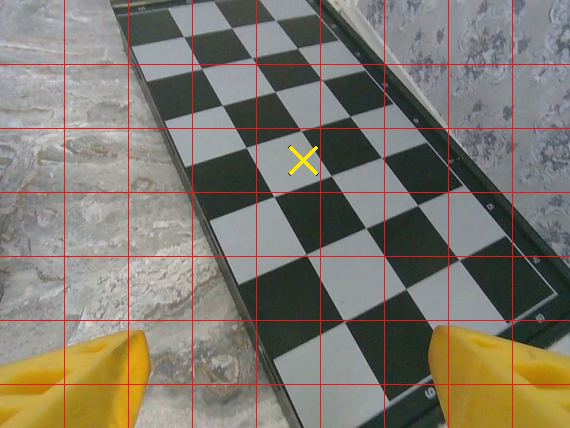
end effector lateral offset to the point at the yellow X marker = Right by 0.01 m.
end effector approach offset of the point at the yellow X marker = 0.14 m.
